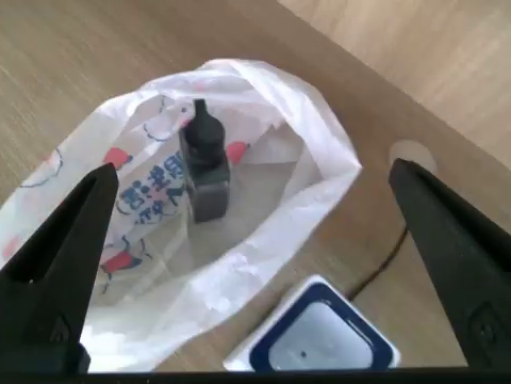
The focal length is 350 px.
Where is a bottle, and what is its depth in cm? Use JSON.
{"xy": [202, 132], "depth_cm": 28.9}
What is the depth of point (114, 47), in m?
0.400
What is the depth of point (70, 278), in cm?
8.6
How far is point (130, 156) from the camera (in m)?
0.370
